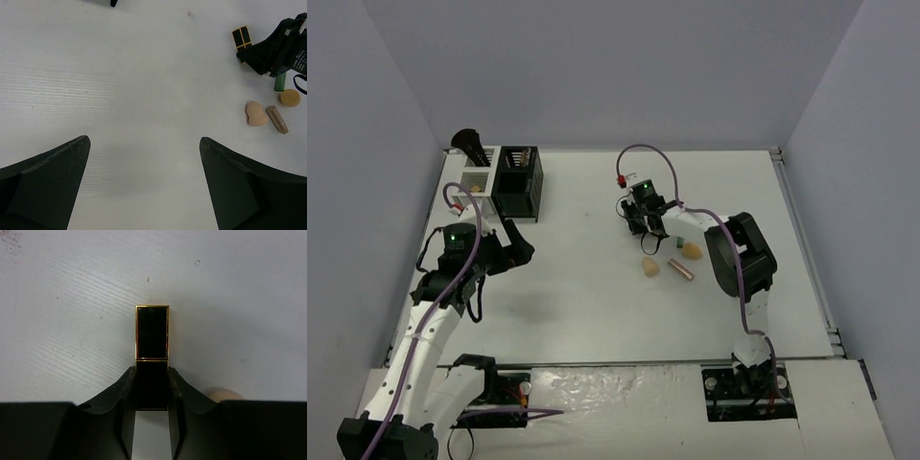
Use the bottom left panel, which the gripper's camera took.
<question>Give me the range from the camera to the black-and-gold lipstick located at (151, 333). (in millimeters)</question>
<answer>About 131 millimeters.</answer>
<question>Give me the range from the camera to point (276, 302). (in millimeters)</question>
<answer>About 144 millimeters.</answer>
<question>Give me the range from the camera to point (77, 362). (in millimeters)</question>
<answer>About 150 millimeters.</answer>
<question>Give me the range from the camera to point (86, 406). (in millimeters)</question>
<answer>About 73 millimeters.</answer>
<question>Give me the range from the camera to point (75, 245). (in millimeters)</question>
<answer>About 138 millimeters.</answer>
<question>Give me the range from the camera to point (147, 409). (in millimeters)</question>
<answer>About 137 millimeters.</answer>
